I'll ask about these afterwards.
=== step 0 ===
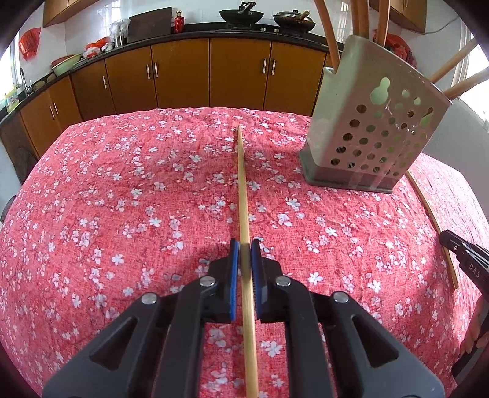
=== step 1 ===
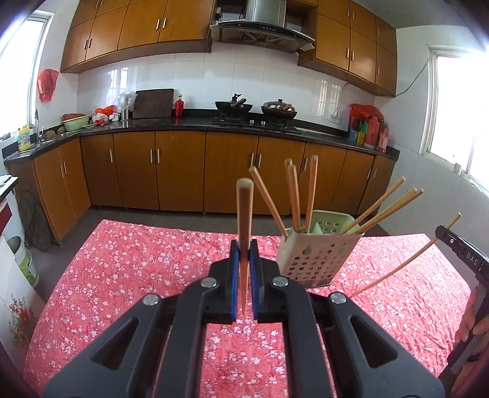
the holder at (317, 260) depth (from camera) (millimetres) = 290
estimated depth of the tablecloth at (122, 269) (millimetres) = 300
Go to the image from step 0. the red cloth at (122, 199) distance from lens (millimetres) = 149
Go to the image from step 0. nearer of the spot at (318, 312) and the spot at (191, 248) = spot at (318, 312)
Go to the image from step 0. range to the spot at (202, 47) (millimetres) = 847
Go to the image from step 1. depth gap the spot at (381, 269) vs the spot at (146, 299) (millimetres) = 314
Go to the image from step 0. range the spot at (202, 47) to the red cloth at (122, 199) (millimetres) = 1164
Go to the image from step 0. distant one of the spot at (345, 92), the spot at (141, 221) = spot at (141, 221)
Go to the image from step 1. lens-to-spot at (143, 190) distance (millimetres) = 1391
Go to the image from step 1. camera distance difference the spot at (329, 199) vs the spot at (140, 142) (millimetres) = 432
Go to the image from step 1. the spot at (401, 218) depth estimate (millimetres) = 1445
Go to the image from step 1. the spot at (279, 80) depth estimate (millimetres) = 1590
